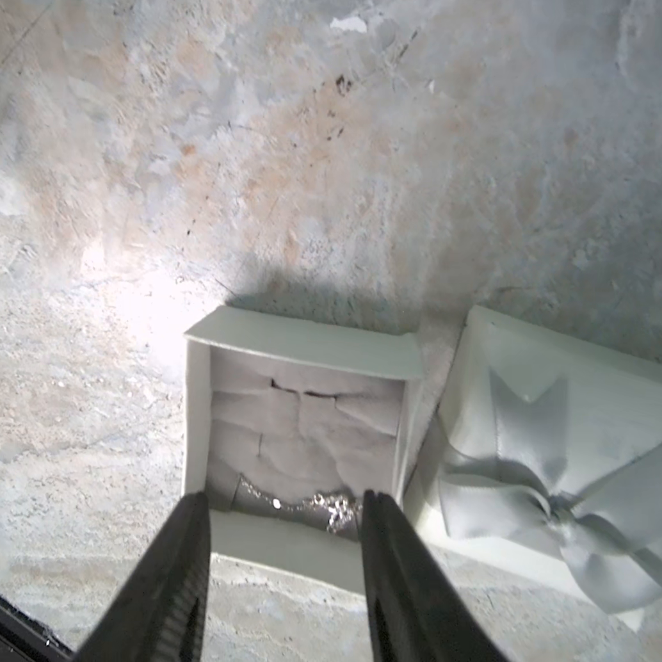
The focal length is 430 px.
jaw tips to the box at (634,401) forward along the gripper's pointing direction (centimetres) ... 3
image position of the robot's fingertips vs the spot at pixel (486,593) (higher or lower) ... higher
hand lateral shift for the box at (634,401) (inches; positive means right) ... +4
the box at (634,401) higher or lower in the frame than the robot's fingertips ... higher
